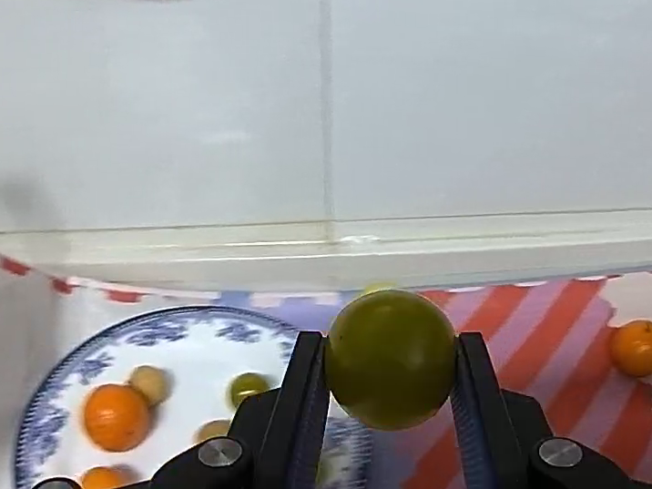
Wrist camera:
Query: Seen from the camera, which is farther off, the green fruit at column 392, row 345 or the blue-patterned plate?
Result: blue-patterned plate
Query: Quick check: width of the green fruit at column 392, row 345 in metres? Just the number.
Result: 0.027
